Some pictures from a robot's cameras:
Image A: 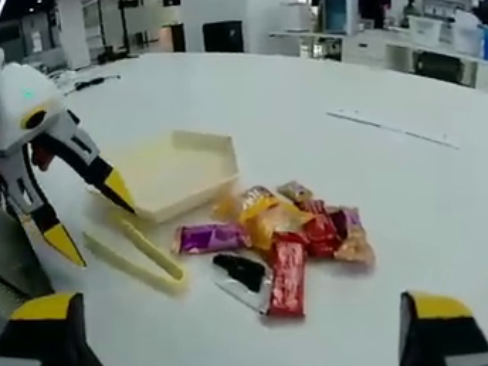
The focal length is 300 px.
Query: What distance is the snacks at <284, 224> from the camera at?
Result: 0.301 m.
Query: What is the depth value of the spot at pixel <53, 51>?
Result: 4.573 m.
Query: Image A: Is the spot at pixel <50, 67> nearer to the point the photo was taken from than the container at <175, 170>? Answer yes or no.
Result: No.
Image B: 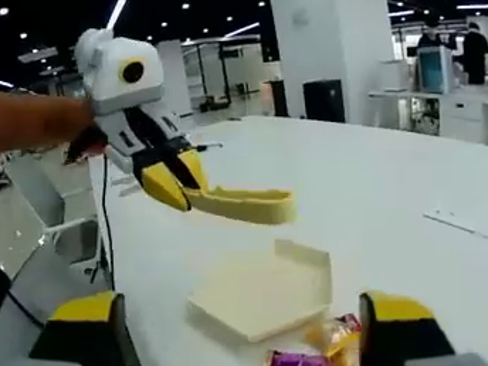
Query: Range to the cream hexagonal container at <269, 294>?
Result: 0.429 m.
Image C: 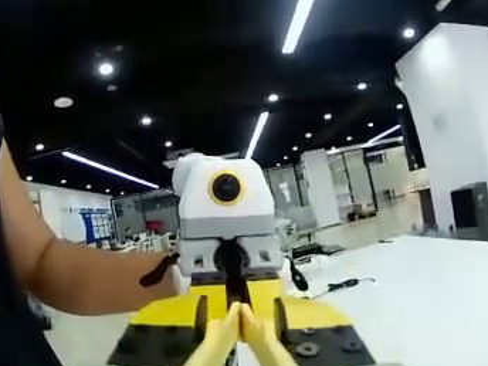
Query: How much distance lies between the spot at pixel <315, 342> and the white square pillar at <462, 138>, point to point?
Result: 3.277 m.
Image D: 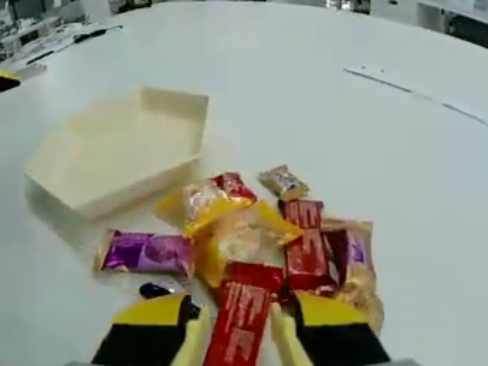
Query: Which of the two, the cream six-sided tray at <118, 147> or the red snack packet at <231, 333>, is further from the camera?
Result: The cream six-sided tray.
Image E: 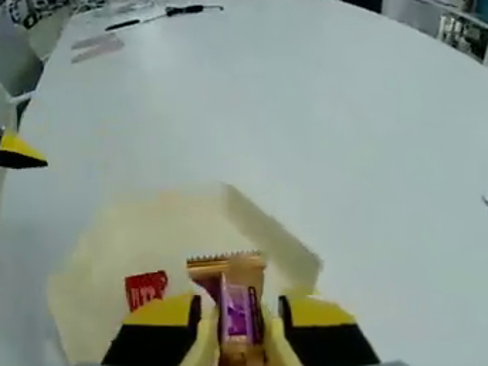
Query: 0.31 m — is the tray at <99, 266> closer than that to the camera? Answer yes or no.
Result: Yes.
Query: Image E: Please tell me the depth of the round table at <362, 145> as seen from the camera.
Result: 0.372 m.
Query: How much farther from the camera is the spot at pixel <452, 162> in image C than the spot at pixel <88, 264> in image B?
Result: 1.391 m.
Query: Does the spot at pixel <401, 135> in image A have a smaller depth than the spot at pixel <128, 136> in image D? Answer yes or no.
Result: No.
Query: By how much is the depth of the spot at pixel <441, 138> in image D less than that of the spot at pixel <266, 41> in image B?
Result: 3.542 m.
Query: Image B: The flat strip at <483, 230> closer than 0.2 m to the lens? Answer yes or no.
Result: No.
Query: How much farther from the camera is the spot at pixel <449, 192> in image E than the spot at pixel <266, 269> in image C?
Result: 0.102 m.
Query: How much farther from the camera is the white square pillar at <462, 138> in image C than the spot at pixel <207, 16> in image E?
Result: 1.584 m.
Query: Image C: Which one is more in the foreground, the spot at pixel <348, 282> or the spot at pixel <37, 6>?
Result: The spot at pixel <348, 282>.
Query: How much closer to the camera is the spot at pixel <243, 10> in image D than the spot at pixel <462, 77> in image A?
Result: 1.434 m.
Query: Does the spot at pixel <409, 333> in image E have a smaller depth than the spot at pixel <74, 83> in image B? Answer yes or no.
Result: Yes.
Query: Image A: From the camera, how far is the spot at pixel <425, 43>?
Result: 1.873 m.
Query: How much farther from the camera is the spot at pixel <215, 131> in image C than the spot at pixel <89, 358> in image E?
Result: 4.622 m.
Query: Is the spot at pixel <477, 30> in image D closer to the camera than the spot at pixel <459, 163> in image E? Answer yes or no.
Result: No.
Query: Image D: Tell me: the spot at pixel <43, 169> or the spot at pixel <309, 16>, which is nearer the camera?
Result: The spot at pixel <43, 169>.
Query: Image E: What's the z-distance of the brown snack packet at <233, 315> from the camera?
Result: 0.116 m.
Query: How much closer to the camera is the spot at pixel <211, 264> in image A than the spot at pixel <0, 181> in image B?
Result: 4.291 m.
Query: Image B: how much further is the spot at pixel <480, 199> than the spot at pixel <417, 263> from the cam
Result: 0.113 m.
